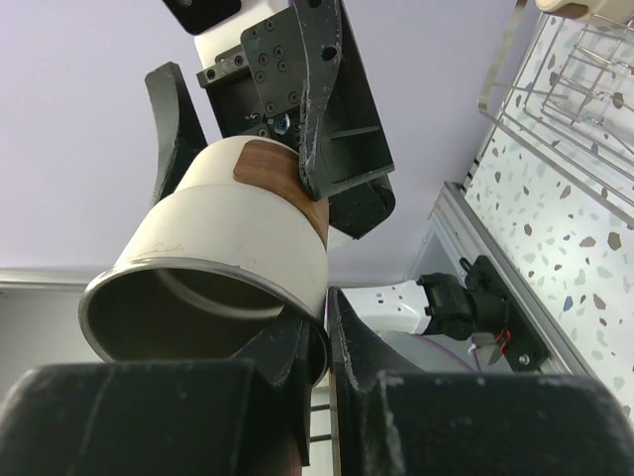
Estimate the distance from the camera to the point at (68, 200). 691 mm
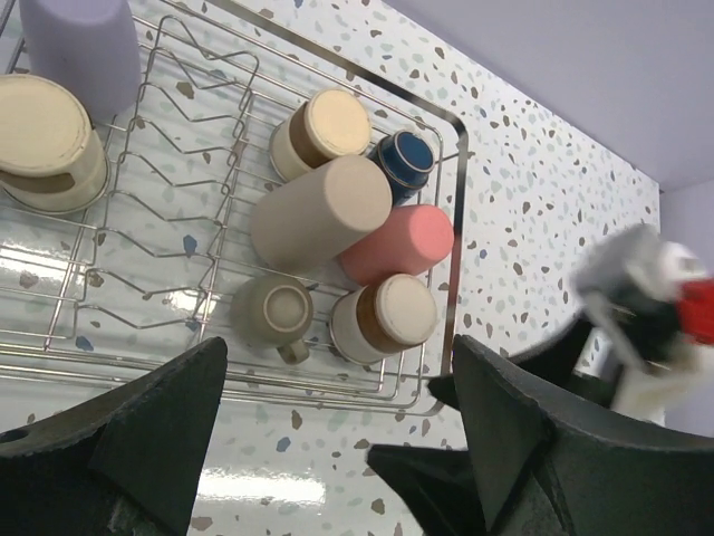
Estimate the distance from the camera to the point at (647, 91). 672 mm
